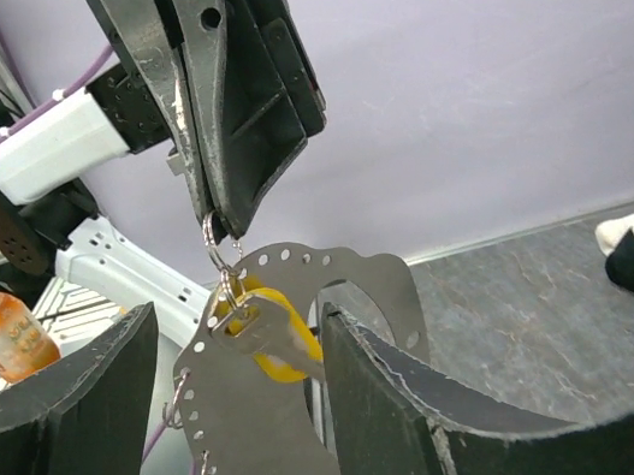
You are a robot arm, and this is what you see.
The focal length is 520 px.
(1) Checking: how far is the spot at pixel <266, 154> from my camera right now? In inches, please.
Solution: About 8.6 inches from the camera.
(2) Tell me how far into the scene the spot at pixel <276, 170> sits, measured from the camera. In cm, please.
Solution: 20.9 centimetres, roughly.
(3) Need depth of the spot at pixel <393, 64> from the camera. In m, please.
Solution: It's 0.686 metres away.
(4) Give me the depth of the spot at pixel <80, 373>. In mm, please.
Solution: About 88 millimetres from the camera.
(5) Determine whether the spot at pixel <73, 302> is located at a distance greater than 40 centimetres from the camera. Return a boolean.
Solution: true
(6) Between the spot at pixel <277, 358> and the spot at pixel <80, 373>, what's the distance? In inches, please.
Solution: approx 4.0 inches
